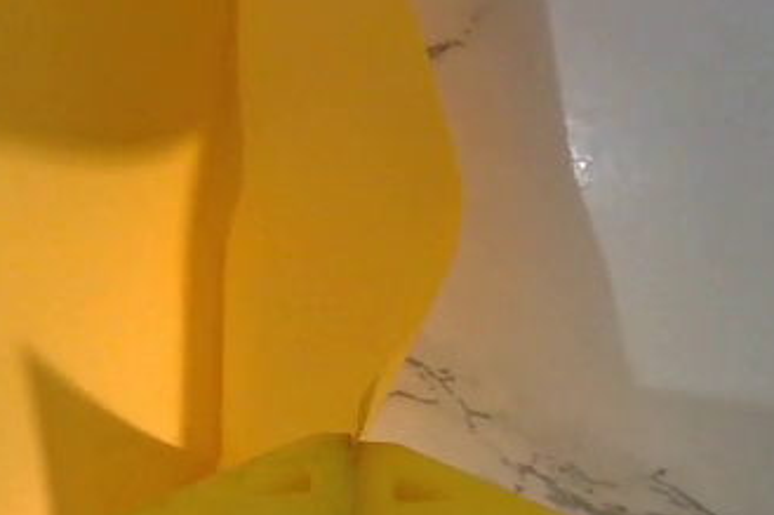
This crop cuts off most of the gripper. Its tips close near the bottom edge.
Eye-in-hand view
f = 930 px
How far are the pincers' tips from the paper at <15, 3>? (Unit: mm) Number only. 66
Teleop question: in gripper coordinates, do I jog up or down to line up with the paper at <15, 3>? up
